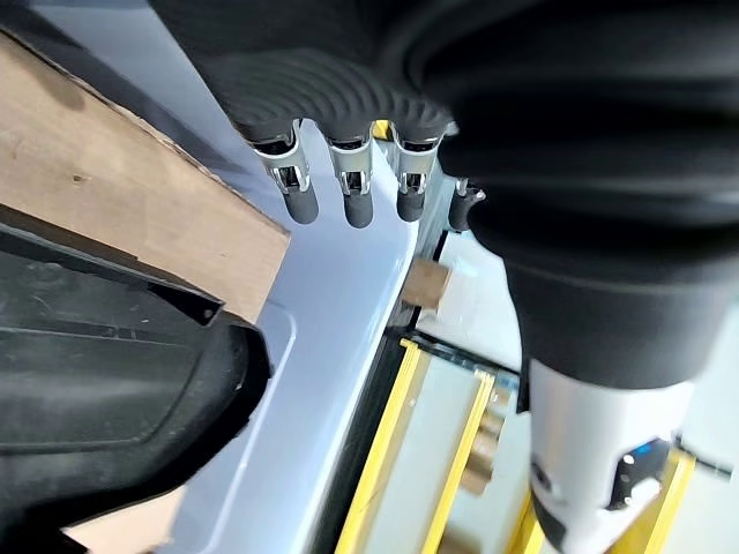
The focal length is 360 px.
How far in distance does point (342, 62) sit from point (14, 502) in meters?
0.253

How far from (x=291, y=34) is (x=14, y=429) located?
0.716 ft

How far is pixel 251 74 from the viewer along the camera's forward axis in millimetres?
75

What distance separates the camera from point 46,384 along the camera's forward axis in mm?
177

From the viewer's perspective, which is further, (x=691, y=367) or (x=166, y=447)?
(x=166, y=447)

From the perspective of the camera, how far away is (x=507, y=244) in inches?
2.55

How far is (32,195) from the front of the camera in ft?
0.495

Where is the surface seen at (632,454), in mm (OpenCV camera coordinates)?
(47, 29, 66)

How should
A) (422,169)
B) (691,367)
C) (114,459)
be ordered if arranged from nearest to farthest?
(691,367) < (422,169) < (114,459)

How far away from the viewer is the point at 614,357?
2.40 inches

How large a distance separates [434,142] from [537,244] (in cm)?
8.7

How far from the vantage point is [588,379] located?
0.065 m

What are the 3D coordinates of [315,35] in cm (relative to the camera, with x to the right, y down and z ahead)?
(-1.0, -4.4, 6.1)

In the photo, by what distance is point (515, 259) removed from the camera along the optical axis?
6.5 cm

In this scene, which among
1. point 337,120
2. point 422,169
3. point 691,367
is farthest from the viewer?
point 422,169

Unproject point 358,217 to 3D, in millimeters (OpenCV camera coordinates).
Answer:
(-10, -40, 182)

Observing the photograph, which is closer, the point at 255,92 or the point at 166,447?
the point at 255,92

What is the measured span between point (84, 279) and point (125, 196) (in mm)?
46

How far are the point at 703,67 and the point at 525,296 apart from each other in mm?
39

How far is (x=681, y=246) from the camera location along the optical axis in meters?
0.051

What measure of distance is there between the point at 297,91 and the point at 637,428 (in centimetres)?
9.4

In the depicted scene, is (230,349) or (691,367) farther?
(230,349)

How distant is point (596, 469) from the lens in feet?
0.227
